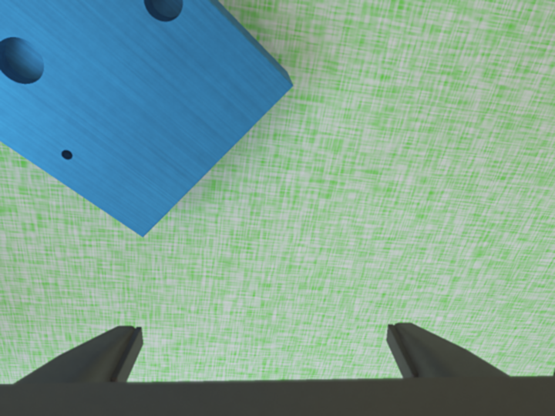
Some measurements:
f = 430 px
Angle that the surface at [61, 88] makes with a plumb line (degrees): 90
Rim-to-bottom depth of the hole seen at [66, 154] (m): 0.006
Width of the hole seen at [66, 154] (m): 0.005
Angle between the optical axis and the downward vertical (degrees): 30
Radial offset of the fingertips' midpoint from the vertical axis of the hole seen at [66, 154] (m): 0.092
